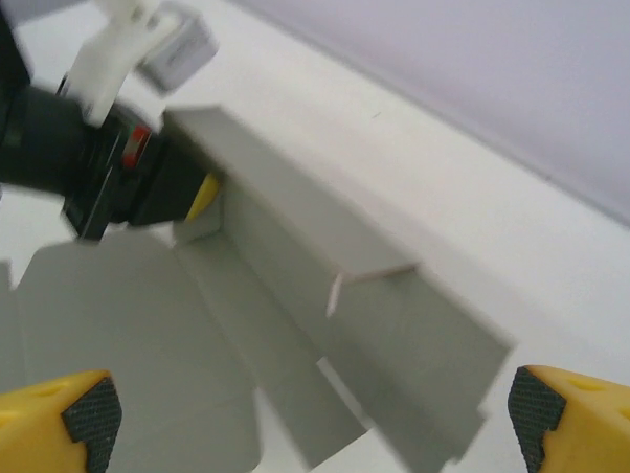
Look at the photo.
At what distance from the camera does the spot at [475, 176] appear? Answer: 441 mm.
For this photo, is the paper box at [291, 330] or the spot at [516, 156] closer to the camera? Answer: The paper box at [291, 330].
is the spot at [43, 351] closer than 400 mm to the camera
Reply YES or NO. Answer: YES.
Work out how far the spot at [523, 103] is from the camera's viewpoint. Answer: 434 mm.
